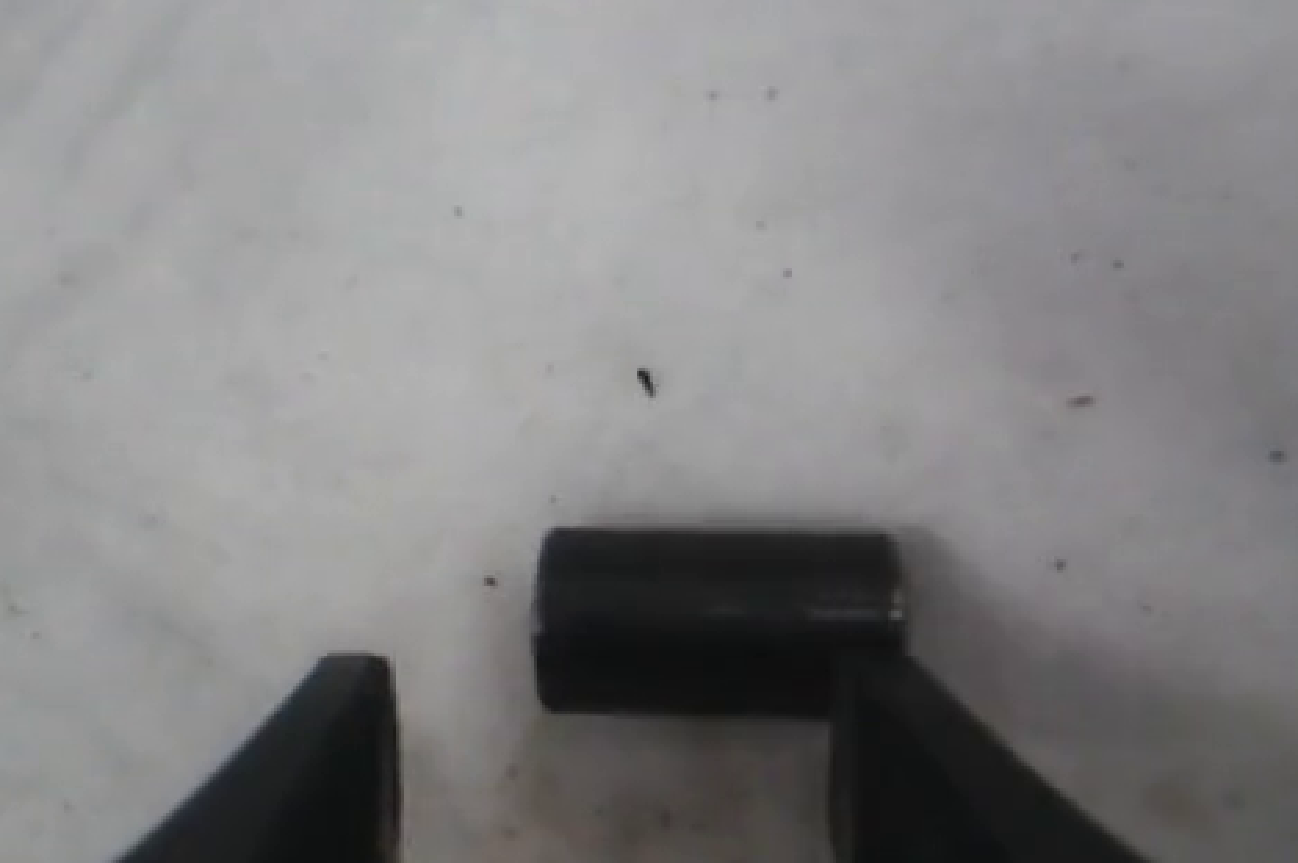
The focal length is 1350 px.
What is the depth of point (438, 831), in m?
0.15
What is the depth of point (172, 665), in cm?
14.9
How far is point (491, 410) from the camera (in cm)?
13.9
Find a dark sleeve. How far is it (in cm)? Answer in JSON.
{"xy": [723, 615], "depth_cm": 12.2}
